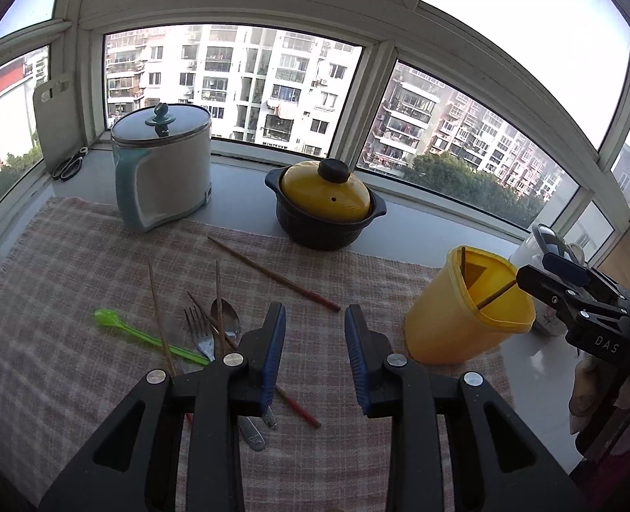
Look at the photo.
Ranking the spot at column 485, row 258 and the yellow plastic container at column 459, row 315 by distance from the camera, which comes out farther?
It would be the spot at column 485, row 258.
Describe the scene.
A checked cloth covers a surface beside large windows that look out on apartment buildings. Chopsticks, a fork and spoons lie scattered on the cloth, with a white pot, a dark pot with a yellow lid and a yellow container around them. Black gripper jaws reach in from the bottom, and another black device is at the right.
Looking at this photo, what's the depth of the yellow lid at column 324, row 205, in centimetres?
That's 35.3 centimeters.
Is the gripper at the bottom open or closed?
It is open
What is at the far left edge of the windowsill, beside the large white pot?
A pair of scissors
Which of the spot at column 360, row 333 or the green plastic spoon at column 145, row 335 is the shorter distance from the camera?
It's the spot at column 360, row 333.
